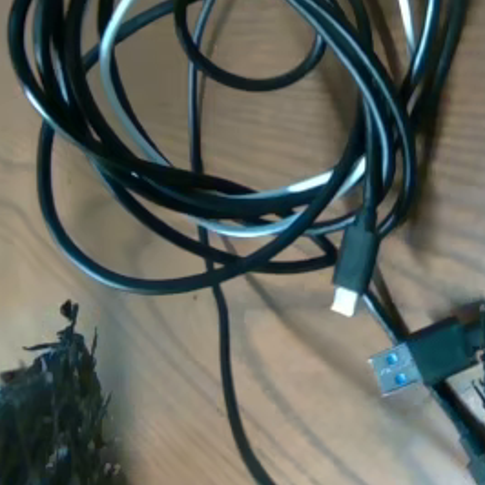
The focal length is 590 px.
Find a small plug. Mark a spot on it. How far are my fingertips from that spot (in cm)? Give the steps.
Where the fingertips would meet: pixel (268, 378), depth ≈ 9.5 cm
Small plug: pixel (358, 245), depth ≈ 18.2 cm
Forward = object depth - fingertip depth = 18.2 - 9.5 = 8.7 cm
Right of the fingertips ≈ 2.7 cm
Down from the fingertips ≈ -0.9 cm
Distance = sqrt(forward^2 + right^2 + down^2) = sqrt(8.7^2 + 2.7^2 + (-0.9)^2) = 9.2 cm
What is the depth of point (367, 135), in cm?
18.2
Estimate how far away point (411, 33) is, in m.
0.19
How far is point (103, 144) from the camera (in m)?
0.17
